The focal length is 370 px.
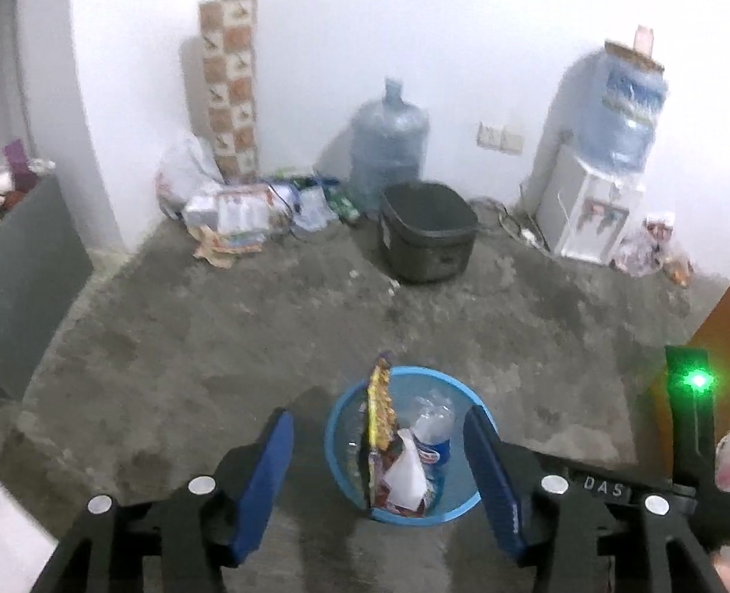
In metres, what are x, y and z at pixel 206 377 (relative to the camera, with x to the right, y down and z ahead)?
(-0.370, 0.183, 0.780)

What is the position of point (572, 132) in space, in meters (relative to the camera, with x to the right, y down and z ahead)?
(0.750, -0.623, 1.095)

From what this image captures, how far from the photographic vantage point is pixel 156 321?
0.893 metres

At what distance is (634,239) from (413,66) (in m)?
1.072

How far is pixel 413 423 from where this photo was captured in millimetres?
548

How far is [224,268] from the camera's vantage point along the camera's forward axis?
3.433 ft

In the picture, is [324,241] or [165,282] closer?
[165,282]

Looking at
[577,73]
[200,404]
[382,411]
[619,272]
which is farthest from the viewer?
[619,272]

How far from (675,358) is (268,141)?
1461 mm

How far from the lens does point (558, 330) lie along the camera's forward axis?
931mm

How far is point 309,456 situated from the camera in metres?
0.666

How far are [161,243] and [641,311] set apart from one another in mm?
1696

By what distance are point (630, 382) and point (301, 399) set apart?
87.6 cm

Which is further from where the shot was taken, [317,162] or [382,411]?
[317,162]

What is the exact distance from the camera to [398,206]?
0.964 metres

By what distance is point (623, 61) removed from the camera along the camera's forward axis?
718 mm

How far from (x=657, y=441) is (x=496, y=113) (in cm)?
115.8

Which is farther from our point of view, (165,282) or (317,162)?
(317,162)

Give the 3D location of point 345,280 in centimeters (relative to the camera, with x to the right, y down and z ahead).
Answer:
(-5.5, -4.6, 102.7)

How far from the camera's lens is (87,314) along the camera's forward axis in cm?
89.6

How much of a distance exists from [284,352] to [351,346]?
161 millimetres

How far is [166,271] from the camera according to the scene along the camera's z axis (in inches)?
40.83

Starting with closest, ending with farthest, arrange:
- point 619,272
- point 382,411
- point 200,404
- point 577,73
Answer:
point 382,411, point 200,404, point 577,73, point 619,272
